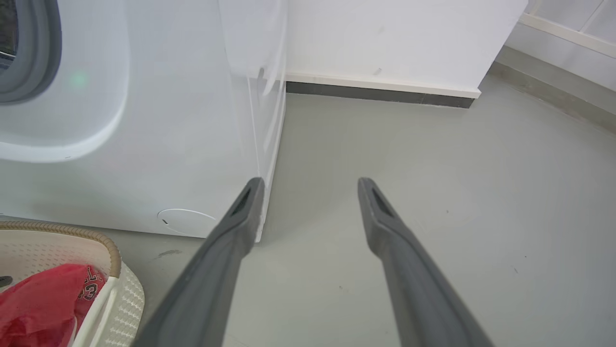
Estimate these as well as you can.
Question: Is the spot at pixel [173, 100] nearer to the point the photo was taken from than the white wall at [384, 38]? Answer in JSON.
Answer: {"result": true}

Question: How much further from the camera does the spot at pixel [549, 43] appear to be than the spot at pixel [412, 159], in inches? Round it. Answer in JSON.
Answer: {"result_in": 14}

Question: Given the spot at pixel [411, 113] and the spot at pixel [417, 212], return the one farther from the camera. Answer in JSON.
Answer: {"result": "spot at pixel [411, 113]"}

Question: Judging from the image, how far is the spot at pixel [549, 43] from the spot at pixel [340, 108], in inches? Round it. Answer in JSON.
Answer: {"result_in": 43}

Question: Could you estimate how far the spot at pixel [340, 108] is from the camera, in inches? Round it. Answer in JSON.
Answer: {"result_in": 33}

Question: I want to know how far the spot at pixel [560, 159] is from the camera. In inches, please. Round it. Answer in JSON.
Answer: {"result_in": 28}

